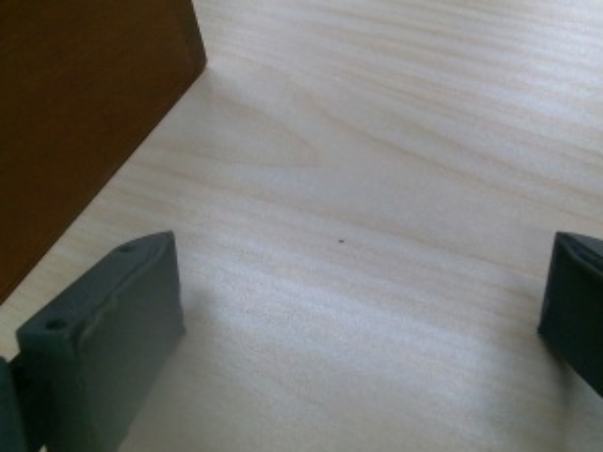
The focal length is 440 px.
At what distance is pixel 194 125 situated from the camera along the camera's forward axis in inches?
4.98

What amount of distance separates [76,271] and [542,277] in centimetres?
10.9

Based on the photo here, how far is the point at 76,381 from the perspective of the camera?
57 millimetres

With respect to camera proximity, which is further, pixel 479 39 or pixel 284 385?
pixel 479 39

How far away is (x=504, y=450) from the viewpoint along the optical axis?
83mm

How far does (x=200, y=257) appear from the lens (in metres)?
0.106

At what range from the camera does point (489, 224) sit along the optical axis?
0.350 ft

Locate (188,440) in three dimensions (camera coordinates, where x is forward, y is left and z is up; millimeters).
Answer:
(87, 22, -42)

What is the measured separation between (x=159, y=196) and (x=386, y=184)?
58mm

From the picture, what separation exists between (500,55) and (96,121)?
118 millimetres

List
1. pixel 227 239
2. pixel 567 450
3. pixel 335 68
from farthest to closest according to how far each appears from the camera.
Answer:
pixel 335 68 > pixel 227 239 > pixel 567 450

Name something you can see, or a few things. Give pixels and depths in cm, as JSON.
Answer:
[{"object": "table", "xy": [463, 119], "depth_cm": 12.3}]

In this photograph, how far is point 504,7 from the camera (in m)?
0.147

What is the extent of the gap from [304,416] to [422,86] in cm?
9.6

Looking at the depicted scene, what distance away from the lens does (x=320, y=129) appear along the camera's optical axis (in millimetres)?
123

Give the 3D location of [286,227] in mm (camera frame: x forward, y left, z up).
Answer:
(109, 4, 0)

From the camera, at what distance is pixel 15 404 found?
4.9 centimetres

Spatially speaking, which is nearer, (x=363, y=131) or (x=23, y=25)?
(x=23, y=25)
